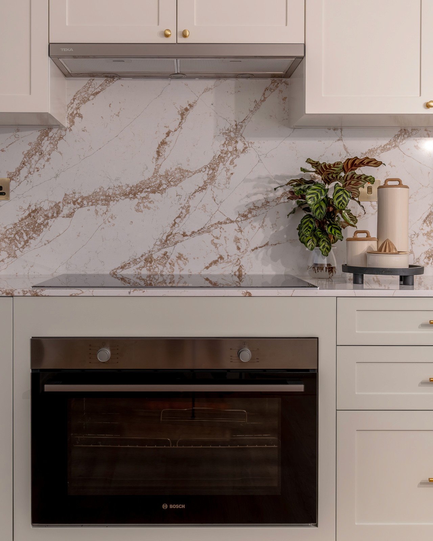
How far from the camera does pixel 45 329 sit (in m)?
1.41

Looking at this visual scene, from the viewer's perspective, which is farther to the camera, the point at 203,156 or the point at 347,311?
the point at 203,156

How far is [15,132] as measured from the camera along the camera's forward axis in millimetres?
1892

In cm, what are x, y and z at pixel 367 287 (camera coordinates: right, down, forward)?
(53, 6, 147)

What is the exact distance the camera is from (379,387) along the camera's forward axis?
142cm

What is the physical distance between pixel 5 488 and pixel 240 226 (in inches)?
52.9

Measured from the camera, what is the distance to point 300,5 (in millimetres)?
1563

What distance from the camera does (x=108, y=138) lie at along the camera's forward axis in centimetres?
189

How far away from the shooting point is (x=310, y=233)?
176 cm

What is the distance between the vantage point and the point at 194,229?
192 cm

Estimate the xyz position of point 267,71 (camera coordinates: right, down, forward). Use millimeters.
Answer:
(215, -838, 1771)

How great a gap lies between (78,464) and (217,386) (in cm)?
54

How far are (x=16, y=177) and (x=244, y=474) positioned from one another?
1.57m

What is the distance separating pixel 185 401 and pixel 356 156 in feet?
4.33

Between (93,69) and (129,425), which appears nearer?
(129,425)

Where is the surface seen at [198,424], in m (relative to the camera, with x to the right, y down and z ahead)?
(-0.06, 0.52, 1.41)

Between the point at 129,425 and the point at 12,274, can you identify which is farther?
the point at 12,274

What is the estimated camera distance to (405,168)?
1926 millimetres

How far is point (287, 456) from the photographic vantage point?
1.40 m

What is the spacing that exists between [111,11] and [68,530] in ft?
6.02

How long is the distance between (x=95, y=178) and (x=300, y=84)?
97 cm
